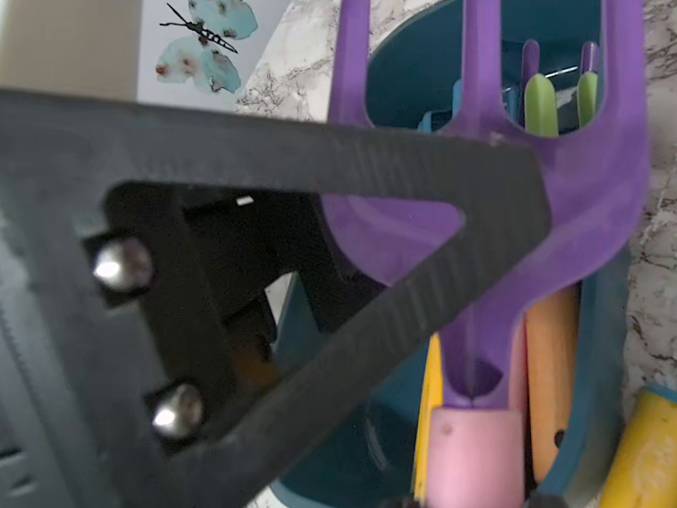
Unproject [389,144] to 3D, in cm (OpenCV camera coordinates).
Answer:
(0.8, -1.4, 7.1)

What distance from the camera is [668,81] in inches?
8.79

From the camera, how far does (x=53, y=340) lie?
72 mm

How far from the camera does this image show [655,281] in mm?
196

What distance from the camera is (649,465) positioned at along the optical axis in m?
0.156

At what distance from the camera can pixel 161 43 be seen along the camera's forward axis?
646 millimetres

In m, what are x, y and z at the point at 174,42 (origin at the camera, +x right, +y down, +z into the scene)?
(-0.180, -0.229, 0.652)

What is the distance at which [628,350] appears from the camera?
0.640 ft

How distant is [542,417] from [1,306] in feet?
0.467

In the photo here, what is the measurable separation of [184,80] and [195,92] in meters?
0.016

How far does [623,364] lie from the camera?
0.194 m

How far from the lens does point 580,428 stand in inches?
5.66

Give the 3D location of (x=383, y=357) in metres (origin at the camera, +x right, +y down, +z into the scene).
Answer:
(0.007, 0.014, 0.076)

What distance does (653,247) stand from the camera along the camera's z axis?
202 millimetres
